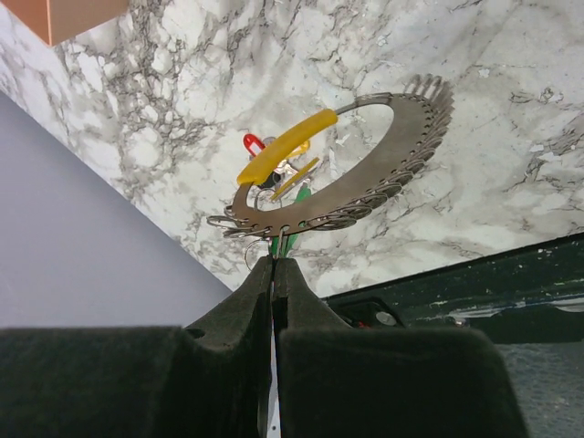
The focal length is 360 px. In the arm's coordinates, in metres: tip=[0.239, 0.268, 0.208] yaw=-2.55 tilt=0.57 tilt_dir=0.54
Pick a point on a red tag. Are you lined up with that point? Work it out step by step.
Red tag: at (252, 143)
Where the gripper would land: (300, 235)
Offset right in the picture ≈ -0.157 m
Offset up in the picture ≈ -0.119 m, after correcting for the viewing angle (in raw pixels, the point is above the landing spot)
Picture right, in the arm's axes = (cos(yaw), sin(yaw)) = (cos(-2.55), sin(-2.55)) = (-0.830, -0.558)
Picture up, in the arm's axes = (-sin(yaw), cos(yaw)) = (0.558, -0.830)
Move = offset right × picture right + offset up × picture up = -0.157 × (-0.830, -0.558) + (-0.119) × (0.558, -0.830) = (0.064, 0.186) m
Target = tip + move = (0.239, 0.268) + (0.064, 0.186) = (0.303, 0.454) m
Length of the move = √(0.064² + 0.186²) = 0.197 m
Lined up (within 0.02 m)? 0.197 ≥ 0.02, so no
